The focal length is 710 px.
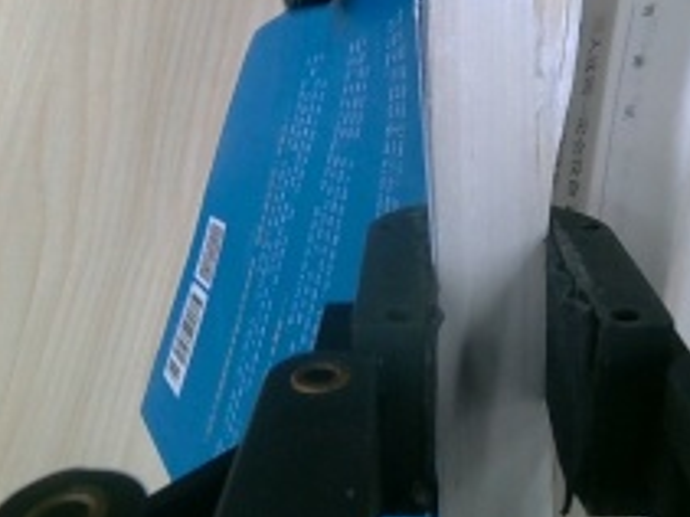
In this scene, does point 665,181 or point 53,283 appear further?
point 53,283

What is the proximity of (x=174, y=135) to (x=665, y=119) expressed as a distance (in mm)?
258

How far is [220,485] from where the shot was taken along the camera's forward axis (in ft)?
0.228

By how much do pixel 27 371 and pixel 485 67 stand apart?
31.1cm

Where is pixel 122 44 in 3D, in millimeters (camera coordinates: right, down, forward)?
(-106, -103, 348)

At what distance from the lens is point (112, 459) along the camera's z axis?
33.3cm

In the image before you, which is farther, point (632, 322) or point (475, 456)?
point (475, 456)

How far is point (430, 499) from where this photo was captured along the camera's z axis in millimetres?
81

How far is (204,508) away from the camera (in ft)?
0.222

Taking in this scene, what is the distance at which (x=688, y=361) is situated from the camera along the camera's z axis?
0.071 m

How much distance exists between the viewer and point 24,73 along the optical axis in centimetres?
35.4

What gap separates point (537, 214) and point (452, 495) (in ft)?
0.130

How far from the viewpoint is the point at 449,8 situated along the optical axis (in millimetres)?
85

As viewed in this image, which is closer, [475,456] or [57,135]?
[475,456]

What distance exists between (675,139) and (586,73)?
0.035 meters

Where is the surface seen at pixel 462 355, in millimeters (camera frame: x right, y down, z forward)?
(16, 13, 93)

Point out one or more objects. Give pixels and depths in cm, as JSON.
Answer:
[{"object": "book", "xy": [685, 106], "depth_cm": 12.7}]

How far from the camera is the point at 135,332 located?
0.336m
